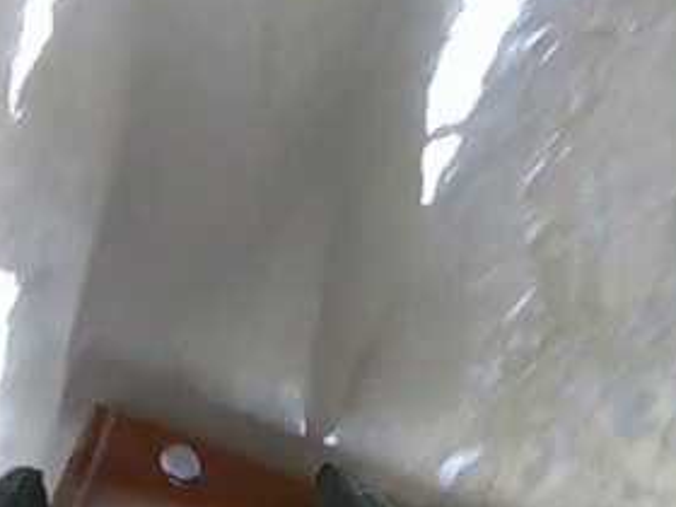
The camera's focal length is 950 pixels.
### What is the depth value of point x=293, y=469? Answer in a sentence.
That's 159 millimeters.

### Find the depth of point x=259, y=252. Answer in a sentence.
That's 146 millimeters.

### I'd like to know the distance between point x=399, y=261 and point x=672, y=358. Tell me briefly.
Roughly 46 millimeters.

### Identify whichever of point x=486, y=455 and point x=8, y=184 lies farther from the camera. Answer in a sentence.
It would be point x=486, y=455.

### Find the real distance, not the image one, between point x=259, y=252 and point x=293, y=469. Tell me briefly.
roughly 39 millimeters

